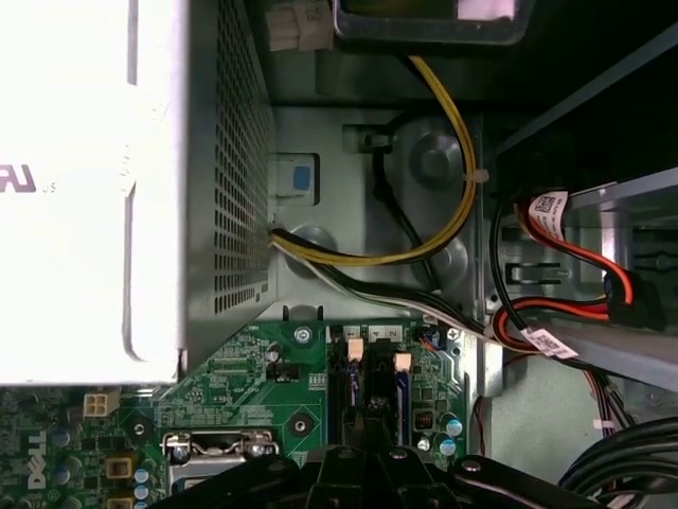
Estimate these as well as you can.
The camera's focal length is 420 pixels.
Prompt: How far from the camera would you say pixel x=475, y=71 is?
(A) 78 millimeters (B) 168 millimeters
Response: B

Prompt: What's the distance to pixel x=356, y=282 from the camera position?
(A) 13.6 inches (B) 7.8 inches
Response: B

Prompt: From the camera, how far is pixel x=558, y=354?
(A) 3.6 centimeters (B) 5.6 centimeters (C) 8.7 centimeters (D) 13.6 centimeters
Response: D

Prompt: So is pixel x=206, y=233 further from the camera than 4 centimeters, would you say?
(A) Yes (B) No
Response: A

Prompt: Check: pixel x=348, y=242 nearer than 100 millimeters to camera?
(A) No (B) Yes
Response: A

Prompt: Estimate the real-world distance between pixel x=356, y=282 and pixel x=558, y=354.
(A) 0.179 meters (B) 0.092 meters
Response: B

